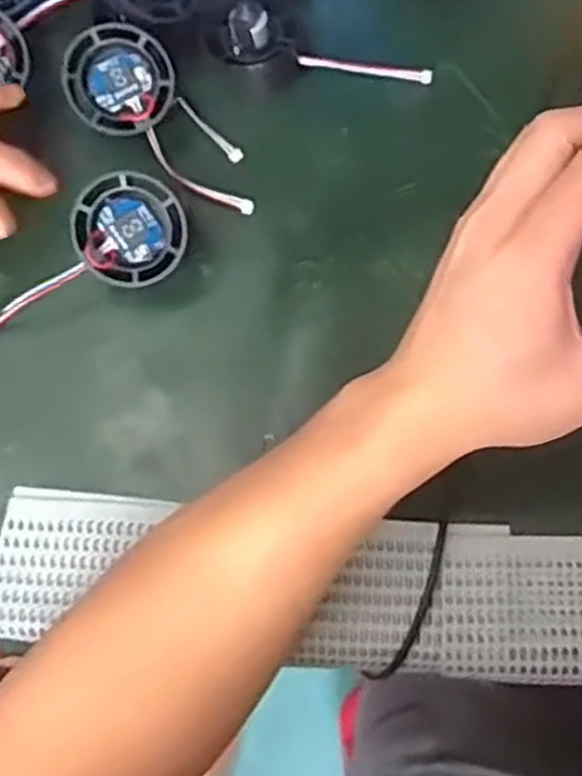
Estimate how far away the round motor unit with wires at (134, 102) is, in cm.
42.5
